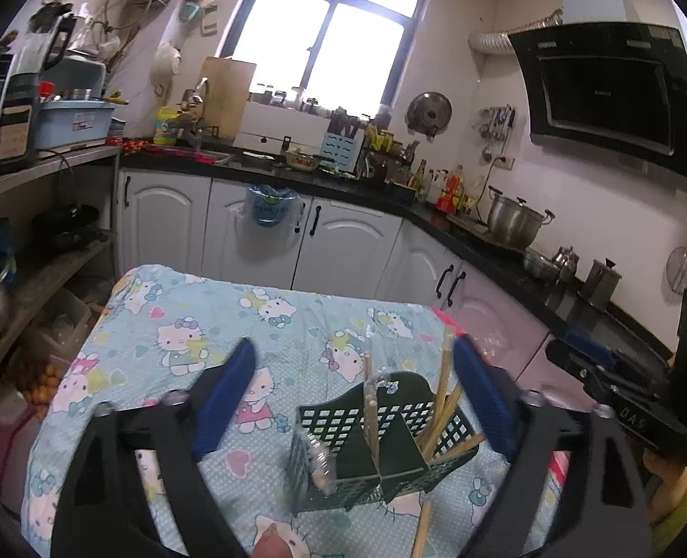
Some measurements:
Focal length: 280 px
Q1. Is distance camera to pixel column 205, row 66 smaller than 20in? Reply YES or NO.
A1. NO

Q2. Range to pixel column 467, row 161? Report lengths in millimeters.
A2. about 1542mm

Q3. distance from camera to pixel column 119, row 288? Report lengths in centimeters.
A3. about 41.5cm

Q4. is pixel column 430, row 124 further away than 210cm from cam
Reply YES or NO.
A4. NO

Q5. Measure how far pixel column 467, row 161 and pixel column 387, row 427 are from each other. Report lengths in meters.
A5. about 1.724m

